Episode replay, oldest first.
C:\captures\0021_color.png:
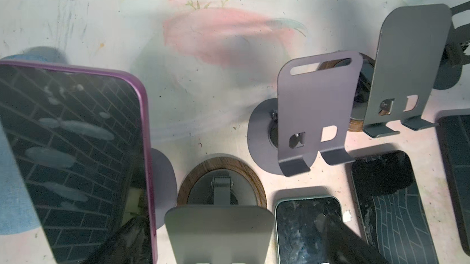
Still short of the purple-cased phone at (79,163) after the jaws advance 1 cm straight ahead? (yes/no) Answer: Yes
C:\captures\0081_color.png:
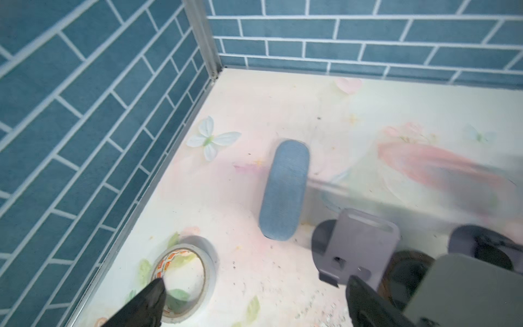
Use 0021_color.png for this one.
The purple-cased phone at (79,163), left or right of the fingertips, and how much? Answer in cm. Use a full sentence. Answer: For the fingers to line up with the purple-cased phone at (79,163), the hand should shift 8.1 cm to the left.
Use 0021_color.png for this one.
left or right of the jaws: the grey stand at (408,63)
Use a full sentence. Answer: To line up with the grey stand at (408,63), the gripper must shift right.
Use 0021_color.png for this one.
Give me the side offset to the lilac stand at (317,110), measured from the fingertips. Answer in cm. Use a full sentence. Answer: Relative to the jaws, the side-to-side position of the lilac stand at (317,110) is 6.5 cm to the right.
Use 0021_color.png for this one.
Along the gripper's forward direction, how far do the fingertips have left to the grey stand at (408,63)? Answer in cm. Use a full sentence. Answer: The fingertips would draw level with the grey stand at (408,63) after a forward move of 10.2 cm.
